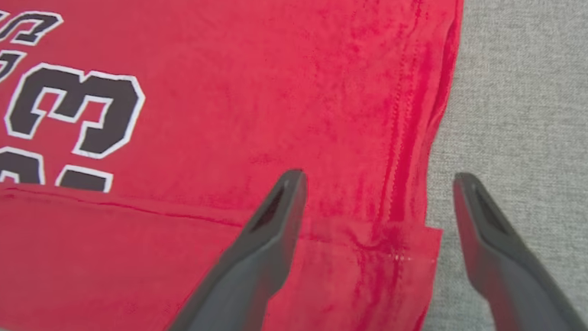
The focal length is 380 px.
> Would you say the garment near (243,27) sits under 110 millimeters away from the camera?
no
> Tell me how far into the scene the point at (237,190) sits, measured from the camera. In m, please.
about 0.165 meters
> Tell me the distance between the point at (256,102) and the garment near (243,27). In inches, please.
about 1.8 inches
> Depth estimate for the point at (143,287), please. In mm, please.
about 163 millimeters
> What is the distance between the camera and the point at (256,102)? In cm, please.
about 17.5 centimeters
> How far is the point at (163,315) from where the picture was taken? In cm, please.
about 15.7 centimeters
